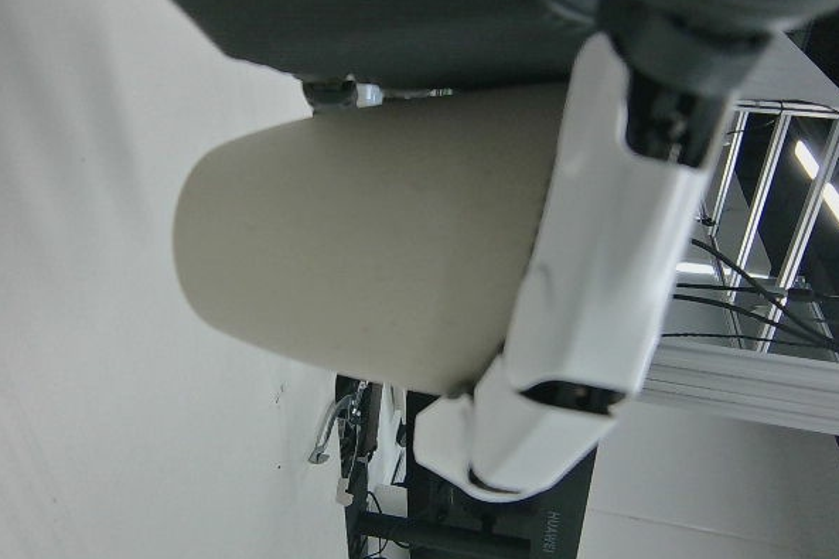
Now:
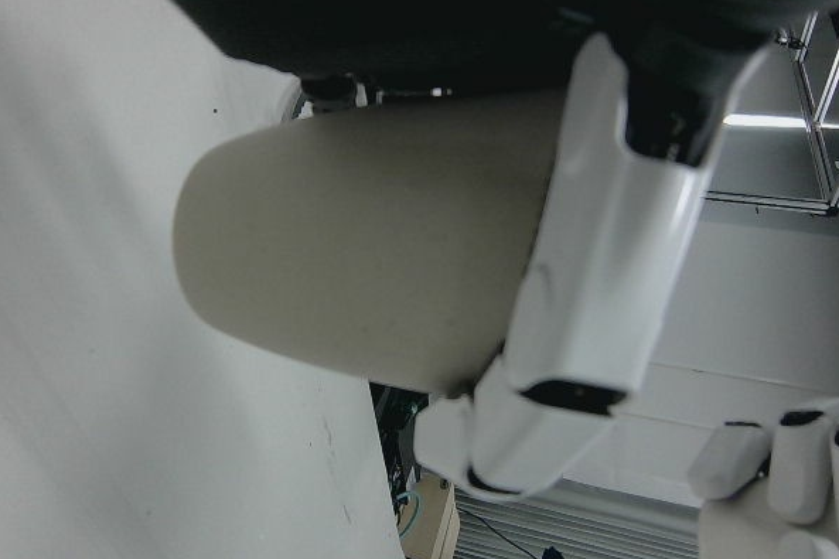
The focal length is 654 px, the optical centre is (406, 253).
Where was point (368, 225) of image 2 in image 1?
moved
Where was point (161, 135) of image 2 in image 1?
[213, 508]
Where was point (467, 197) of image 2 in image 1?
moved
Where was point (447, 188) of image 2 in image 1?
moved
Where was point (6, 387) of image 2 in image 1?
out of view
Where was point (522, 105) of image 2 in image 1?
on the gripper
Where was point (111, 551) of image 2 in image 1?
out of view
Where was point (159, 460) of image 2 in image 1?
out of view
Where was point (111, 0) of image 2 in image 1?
[194, 435]
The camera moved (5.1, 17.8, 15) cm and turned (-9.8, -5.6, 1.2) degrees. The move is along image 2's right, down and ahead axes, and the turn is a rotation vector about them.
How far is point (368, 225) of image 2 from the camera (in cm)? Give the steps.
Same point in image 1: it moved, so can't triangulate
Depth ≈ 11.6 cm
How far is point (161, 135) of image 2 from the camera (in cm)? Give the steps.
Same point in image 1: (213, 508)
Lens distortion: small
Corrected for the turn = (213, 508) rotated by (9.8, 5.6, -1.2) degrees = (292, 385)
Shift in y = 385 - 135 = 250 px
Pixels from centre = 385 - 253 = 132 px
Depth = (focal length · move down - pixels from centre · move ahead) / shift = (654 · 17.8 - 132 · 15) / 250 = (11641.2 - 1980) / 250 = 9661.2 / 250 = 38.6 cm
